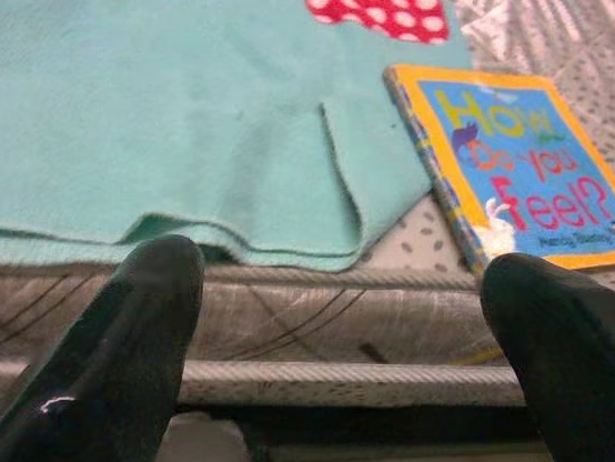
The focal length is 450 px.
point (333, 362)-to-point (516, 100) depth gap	93 mm
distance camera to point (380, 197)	283 mm
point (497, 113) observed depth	362 mm
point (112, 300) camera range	70 mm
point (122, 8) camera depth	329 mm
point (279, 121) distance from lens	300 mm
